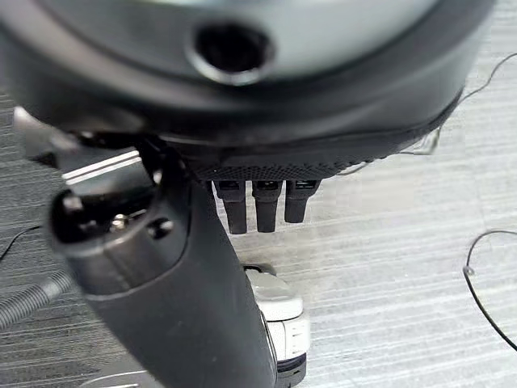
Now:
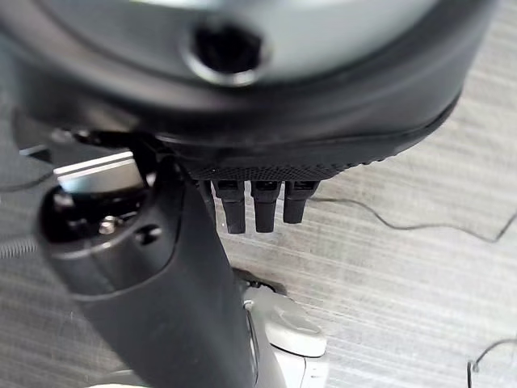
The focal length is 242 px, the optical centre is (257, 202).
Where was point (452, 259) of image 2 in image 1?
[403, 180]
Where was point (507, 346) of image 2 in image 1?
[484, 235]
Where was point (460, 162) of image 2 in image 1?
hidden
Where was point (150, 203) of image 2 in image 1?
on the gripper
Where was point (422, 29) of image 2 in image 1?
on the gripper
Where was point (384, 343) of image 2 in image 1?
[377, 276]
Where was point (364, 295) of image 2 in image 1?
[342, 242]
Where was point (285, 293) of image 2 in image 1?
[274, 269]
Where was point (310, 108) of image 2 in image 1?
on the gripper
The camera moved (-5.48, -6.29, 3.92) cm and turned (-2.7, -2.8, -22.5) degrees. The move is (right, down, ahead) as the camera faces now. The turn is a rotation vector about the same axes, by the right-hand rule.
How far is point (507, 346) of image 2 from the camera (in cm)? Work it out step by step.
Match in image 1: (484, 235)
Lens distortion: too large to triangulate
Estimated depth: about 54.7 cm
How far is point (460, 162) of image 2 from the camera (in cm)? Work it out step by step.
Match in image 1: hidden, so can't triangulate
Estimated depth: about 59.7 cm
